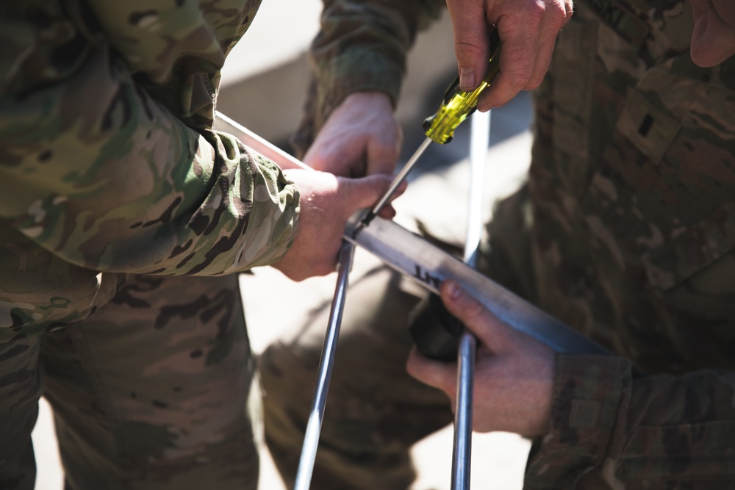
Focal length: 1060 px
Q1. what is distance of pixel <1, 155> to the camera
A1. ~63.0 cm

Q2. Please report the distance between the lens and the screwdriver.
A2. ~82.4 cm

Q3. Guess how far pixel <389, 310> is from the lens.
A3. ~111.1 cm

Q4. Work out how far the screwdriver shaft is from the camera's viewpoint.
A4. ~87.9 cm

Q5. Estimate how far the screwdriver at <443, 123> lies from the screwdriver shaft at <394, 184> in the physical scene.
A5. ~7.9 cm

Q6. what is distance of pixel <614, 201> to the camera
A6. ~99.9 cm

